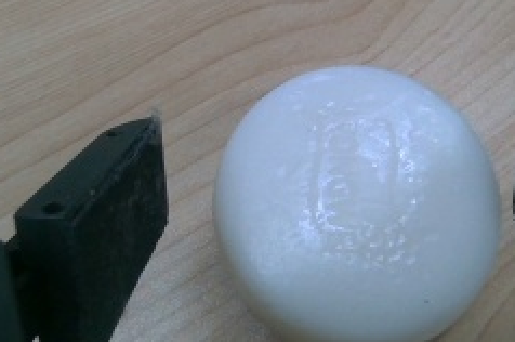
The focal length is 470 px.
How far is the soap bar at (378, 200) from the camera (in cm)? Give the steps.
True size: about 6.2 cm
Opposite edges: (229, 270), (484, 151)
Apparent size = sqrt((484 - 229)^2 + (270 - 151)^2) = 281 px
Depth = focal length * true size / apparent size = 470 * 6.2 / 281 = 10.4 cm
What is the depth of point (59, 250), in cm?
6.4
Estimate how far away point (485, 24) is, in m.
0.163
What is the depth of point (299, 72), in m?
0.155
